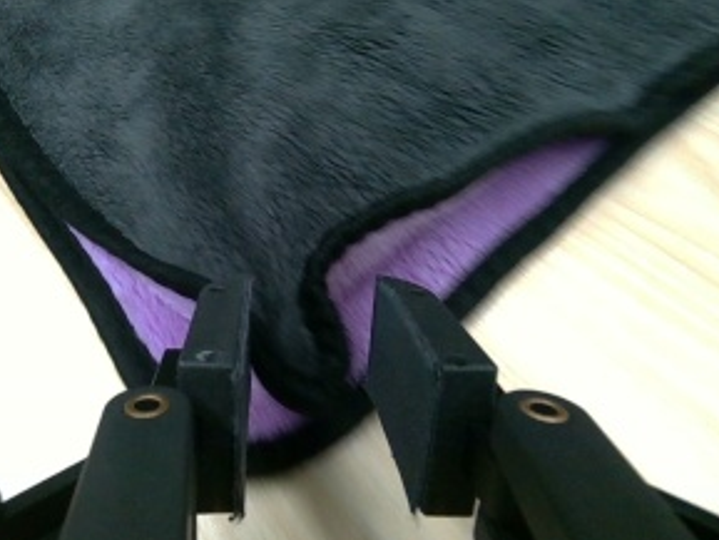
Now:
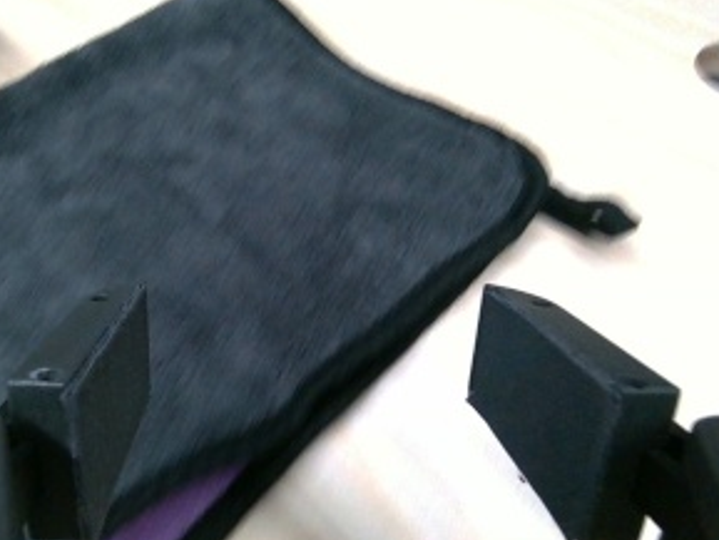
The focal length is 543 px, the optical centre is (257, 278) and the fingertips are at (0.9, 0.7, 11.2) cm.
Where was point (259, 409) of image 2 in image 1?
[612, 100]
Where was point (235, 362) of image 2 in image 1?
[581, 63]
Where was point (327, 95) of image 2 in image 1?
out of view
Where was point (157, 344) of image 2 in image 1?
[492, 54]
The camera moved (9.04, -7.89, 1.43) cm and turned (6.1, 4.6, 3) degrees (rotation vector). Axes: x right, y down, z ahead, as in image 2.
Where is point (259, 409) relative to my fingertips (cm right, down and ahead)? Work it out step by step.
Match in image 1: (612, 100)
Lens distortion: small
Without the rotation = (612, 100) rotated by (-6.1, -4.6, -3) degrees = (536, 153)
Shift in x = 536 − 259 = 277 px
Pixels from centre = 536 − 257 = 279 px
Depth = (focal length × move right − pixels from centre × move ahead) / shift = (543 × 9.04 − 279 × 1.43) / 277 = (4908.72 − 398.97) / 277 = 4509.75 / 277 = 16.3 cm
Right of the camera = (x − centre x) × depth / focal length = (259 − 257) × 16.3 / 543 = 0.1 cm
Down from the camera = (y − centre y) × depth / focal length = (409 − 278) × 16.3 / 543 = 3.9 cm
From the fingertips = (right, down, depth) − fingertips = (0.1, 3.9, 16.3) − (0.9, 0.7, 11.2) = (-0.8, 3.2, 5.1) cm
Is that point where the fingertips would close? no
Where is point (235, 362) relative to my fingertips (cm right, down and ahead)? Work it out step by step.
Match in image 1: (581, 63)
Lens distortion: small
Without the rotation = (581, 63) rotated by (-6.1, -4.6, -3) degrees = (505, 121)
Shift in x = 505 − 235 = 270 px
Pixels from centre = 505 − 257 = 248 px
Depth = (focal length × move right − pixels from centre × move ahead) / shift = (543 × 9.04 − 248 × 1.43) / 270 = (4908.72 − 354.64) / 270 = 4554.08 / 270 = 16.9 cm
Right of the camera = (x − centre x) × depth / focal length = (235 − 257) × 16.9 / 543 = -0.7 cm
Down from the camera = (y − centre y) × depth / focal length = (362 − 278) × 16.9 / 543 = 2.6 cm
From the fingertips = (right, down, depth) − fingertips = (-0.7, 2.6, 16.9) − (0.9, 0.7, 11.2) = (-1.6, 1.9, 5.7) cm
Is that point where the fingertips would close? no
